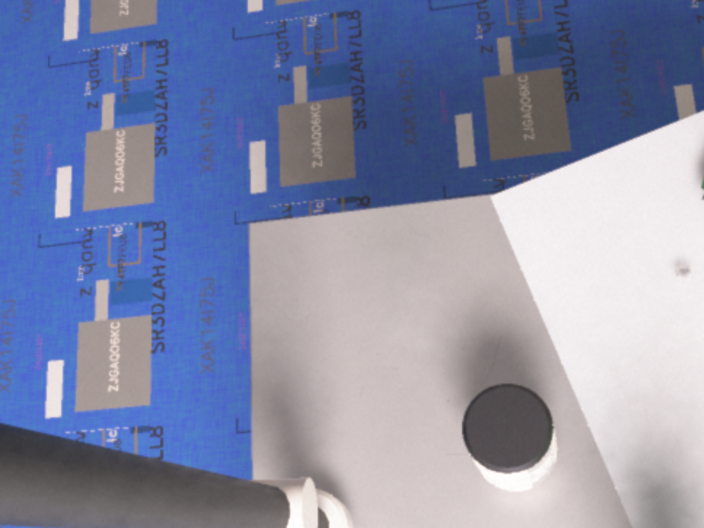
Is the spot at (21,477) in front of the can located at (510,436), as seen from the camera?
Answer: yes
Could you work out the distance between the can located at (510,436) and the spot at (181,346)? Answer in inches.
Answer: 43.2 in
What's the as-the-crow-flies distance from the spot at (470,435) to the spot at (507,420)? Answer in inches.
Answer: 1.3 in
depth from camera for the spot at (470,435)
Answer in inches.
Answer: 35.3 in
